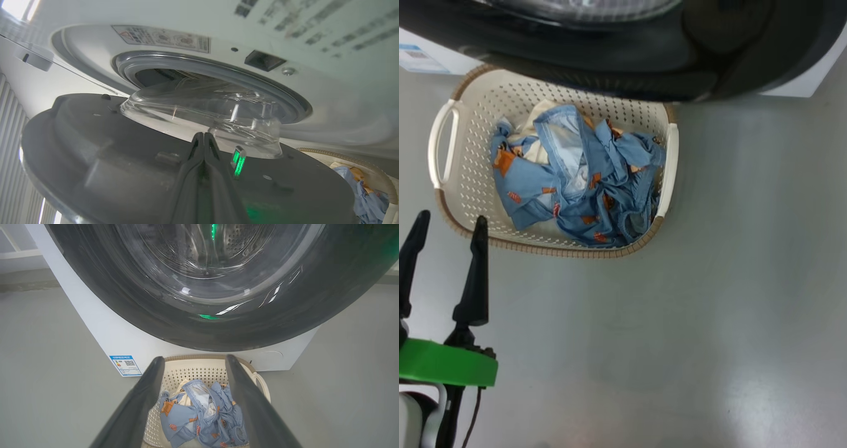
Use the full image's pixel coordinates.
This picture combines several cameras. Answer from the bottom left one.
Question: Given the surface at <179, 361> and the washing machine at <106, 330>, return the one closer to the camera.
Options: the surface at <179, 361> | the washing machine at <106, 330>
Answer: the washing machine at <106, 330>

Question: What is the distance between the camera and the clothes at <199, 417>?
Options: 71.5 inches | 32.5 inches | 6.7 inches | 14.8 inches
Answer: 14.8 inches

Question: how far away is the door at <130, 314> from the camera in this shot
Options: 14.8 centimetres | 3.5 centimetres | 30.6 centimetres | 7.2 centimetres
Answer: 30.6 centimetres

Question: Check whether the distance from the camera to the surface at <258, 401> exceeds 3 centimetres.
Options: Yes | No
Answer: Yes

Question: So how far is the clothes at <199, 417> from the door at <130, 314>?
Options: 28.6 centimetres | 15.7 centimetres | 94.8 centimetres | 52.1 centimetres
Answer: 28.6 centimetres

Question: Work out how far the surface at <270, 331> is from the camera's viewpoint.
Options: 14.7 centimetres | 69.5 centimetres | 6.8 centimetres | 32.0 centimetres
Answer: 32.0 centimetres

